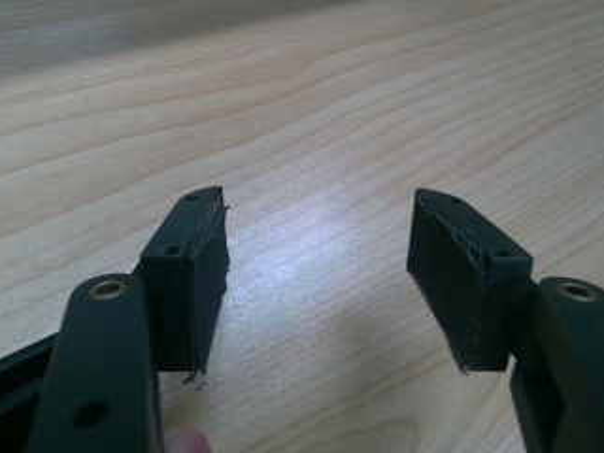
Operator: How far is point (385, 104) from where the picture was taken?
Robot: The z-distance from the camera to point (385, 104) is 169 mm.
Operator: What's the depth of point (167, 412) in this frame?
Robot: The distance from the camera to point (167, 412) is 97 mm.
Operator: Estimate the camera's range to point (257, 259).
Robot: The distance between the lens and point (257, 259) is 122 mm.
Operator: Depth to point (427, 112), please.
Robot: The z-distance from the camera to point (427, 112) is 173 mm.
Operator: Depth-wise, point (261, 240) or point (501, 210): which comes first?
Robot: Depth-wise, of point (261, 240) and point (501, 210), the nearer is point (261, 240).
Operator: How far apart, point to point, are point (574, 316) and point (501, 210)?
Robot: The 3D distance between point (574, 316) and point (501, 210) comes to 100 mm.
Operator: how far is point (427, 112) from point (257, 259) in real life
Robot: Between point (257, 259) and point (427, 112), the distance is 101 mm.
